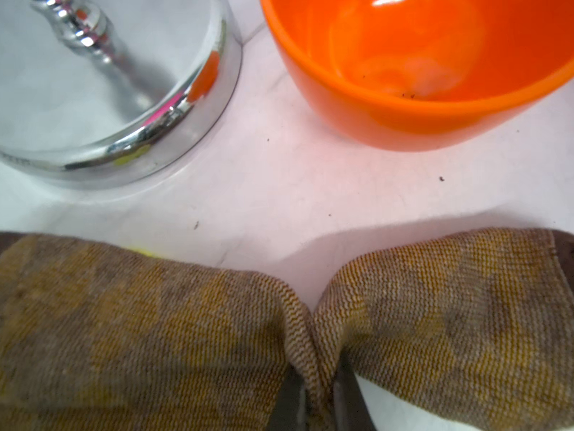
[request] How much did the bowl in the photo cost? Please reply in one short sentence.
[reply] The price of the bowl cannot be determined from the photo.
[request] Estimate the distance from the camera to the brown-tan sock near <135, 335>.
[reply] 3.7in.
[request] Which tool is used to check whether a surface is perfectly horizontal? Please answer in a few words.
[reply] A spirit level
[request] Of the point at <556, 379> and the orange bowl near <437, 67>, which lies nearer to the camera?
[reply] The point at <556, 379>.
[request] What distance is the point at <568, 247> from the camera at?
[reply] 3.0in.
[request] depth from camera for the point at <141, 348>
[reply] 3.6in.
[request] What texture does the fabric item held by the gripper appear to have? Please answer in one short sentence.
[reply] It has a ribbed, knitted texture with mottled patches of brown and mustard yellow.
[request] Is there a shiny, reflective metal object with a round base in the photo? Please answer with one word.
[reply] Yes
